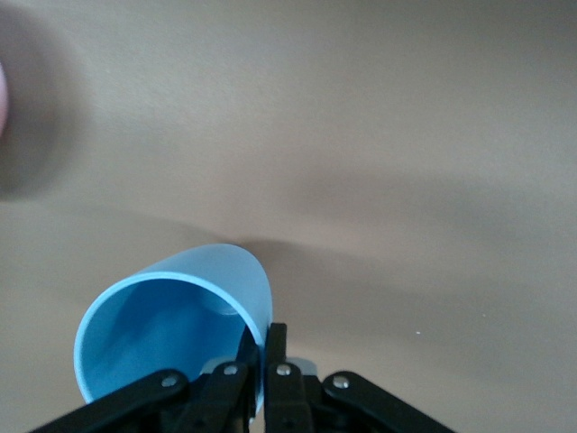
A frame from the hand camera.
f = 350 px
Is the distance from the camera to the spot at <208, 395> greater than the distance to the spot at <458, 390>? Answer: No
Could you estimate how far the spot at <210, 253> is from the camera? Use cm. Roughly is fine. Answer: Approx. 20cm
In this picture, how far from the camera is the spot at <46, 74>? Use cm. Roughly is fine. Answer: Approx. 23cm
